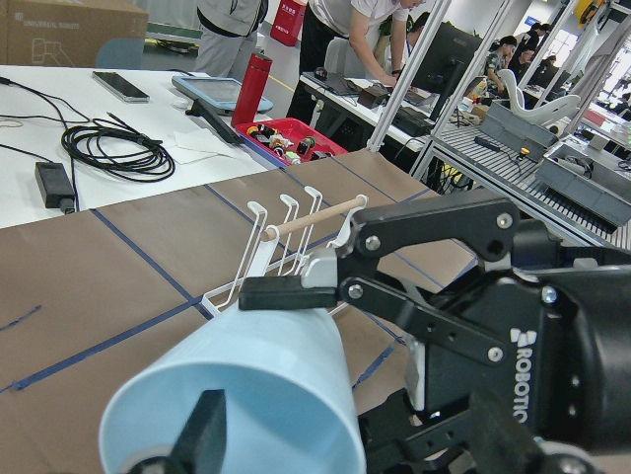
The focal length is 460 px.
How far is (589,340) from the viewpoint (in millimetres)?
160

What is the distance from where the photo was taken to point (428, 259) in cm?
102.9

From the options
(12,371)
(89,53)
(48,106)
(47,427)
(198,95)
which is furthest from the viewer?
(89,53)

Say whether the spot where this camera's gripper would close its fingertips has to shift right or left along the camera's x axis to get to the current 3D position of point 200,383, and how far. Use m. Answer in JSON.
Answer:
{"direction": "left", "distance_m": 0.058}

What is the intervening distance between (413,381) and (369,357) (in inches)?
20.84

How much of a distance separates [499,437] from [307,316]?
8.0 centimetres

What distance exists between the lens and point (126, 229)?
716 millimetres

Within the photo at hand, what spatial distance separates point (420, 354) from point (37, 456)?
1.346ft

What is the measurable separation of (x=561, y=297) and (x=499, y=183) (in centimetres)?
177.2

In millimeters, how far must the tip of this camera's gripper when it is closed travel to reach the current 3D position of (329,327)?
36

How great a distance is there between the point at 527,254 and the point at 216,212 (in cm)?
67.8

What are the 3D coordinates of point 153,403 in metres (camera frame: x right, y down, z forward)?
(-0.060, 0.060, 0.167)

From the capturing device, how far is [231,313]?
6.92 inches

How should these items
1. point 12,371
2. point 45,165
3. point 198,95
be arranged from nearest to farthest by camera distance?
point 12,371 → point 45,165 → point 198,95

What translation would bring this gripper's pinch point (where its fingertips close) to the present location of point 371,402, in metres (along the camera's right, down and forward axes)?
(0.061, 0.166, 0.467)

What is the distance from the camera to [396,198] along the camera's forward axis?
1235 millimetres

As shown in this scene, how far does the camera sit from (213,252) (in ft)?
2.47

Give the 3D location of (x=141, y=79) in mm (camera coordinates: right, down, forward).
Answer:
(-544, -491, 1409)

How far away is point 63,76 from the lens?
121.8 cm

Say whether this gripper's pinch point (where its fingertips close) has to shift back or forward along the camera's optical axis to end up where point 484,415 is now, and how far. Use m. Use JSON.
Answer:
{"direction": "back", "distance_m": 0.024}

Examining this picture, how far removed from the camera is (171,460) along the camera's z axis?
0.352 feet

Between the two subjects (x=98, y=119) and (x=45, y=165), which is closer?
(x=45, y=165)

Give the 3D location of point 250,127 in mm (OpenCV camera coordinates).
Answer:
(-196, -325, 1341)

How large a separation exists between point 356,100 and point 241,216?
1496mm

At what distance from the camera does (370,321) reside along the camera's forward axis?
0.77m

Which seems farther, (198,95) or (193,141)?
(198,95)

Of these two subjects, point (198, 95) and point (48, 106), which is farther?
point (198, 95)
